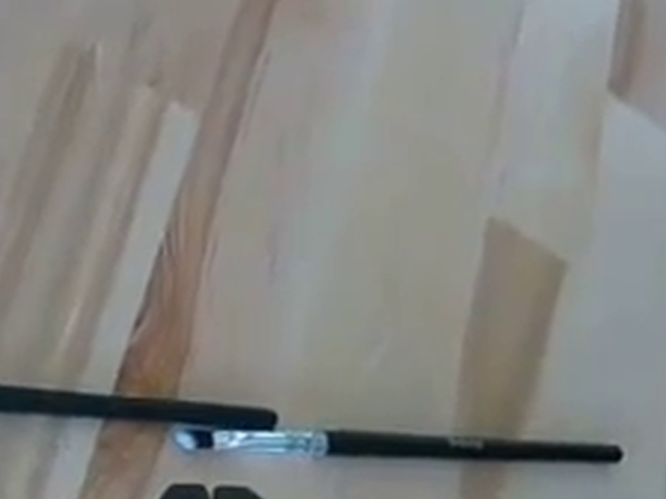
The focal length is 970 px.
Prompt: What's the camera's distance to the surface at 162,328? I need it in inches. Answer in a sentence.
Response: The surface at 162,328 has a depth from the camera of 9.0 inches.

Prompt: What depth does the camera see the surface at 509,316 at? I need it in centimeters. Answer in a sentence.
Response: Looking through the camera, the surface at 509,316 is about 29.6 centimeters away.

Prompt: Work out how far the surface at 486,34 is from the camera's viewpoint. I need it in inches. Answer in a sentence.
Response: The range from the camera to the surface at 486,34 is 12.9 inches.

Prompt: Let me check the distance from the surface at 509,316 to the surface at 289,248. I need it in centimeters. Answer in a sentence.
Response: The direct distance between the surface at 509,316 and the surface at 289,248 works out to 7.6 centimeters.

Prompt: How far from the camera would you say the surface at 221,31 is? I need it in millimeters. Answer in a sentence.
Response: The surface at 221,31 lies at roughly 267 millimeters from the camera.

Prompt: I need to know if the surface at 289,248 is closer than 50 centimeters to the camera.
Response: yes

